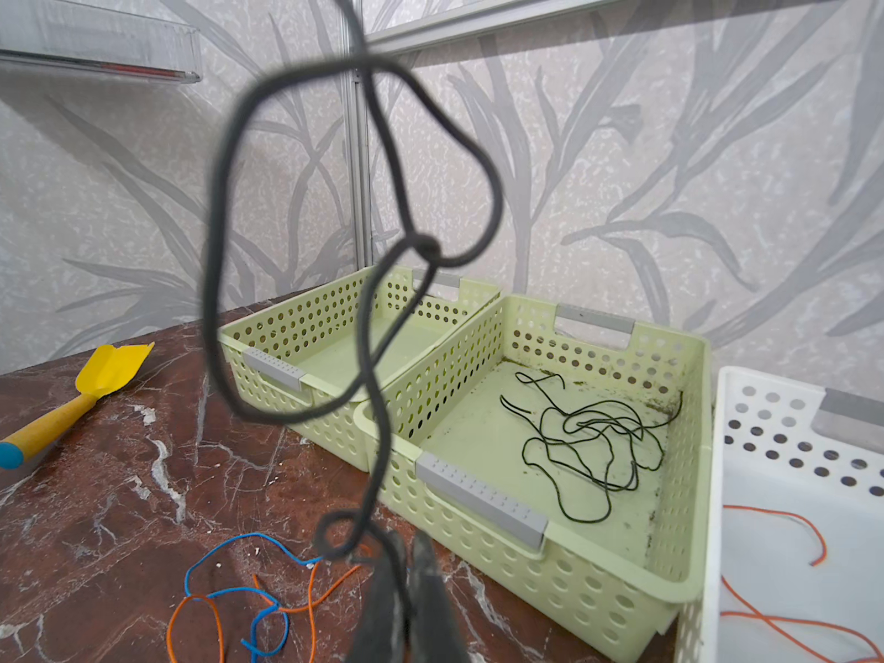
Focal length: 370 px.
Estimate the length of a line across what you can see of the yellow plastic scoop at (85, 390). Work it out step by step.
Actual span ≈ 19.2 cm
Edge pixels: (3, 467), (134, 345)
Span in pixels = √((134 - 3)² + (467 - 345)²) = 179 px
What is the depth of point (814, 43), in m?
0.321
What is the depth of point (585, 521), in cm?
28.0
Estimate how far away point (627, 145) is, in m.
0.441
